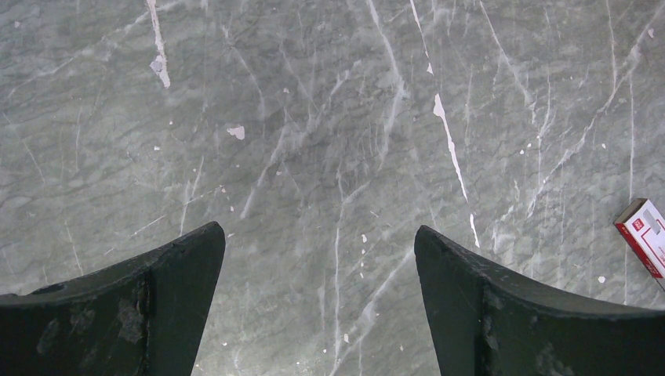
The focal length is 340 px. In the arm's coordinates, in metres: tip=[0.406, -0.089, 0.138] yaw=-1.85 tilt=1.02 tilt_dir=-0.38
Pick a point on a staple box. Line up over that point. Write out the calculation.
Staple box: pixel (641, 221)
Spot straight below the gripper: (297, 229)
Error right in the picture ≈ 0.324 m
Error up in the picture ≈ 0.013 m
Picture right, in the arm's axes = (cos(yaw), sin(yaw)) = (cos(-1.85), sin(-1.85)) = (-0.276, -0.961)
Picture up, in the arm's axes = (-sin(yaw), cos(yaw)) = (0.961, -0.276)
Move = error right * picture right + error up * picture up = 0.324 * (-0.276, -0.961) + 0.013 * (0.961, -0.276) = (-0.077, -0.315) m
Goal = tip + move = (0.406, -0.089) + (-0.077, -0.315) = (0.329, -0.404) m
Length of the move = sqrt((-0.077)^2 + (-0.315)^2) = 0.324 m
Lined up before moving (within 0.02 m)? 0.324 >= 0.02, so no
